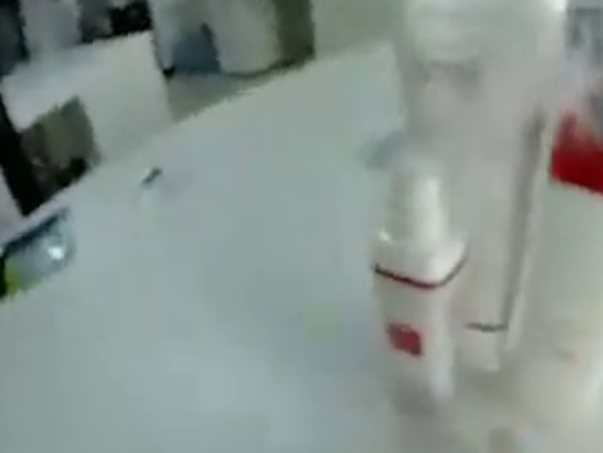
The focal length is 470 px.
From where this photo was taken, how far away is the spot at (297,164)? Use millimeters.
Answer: 528
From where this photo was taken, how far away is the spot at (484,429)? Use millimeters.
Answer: 170
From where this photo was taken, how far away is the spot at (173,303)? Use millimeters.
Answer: 361
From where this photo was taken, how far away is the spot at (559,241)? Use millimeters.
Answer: 126
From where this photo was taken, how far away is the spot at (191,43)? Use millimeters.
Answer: 3045
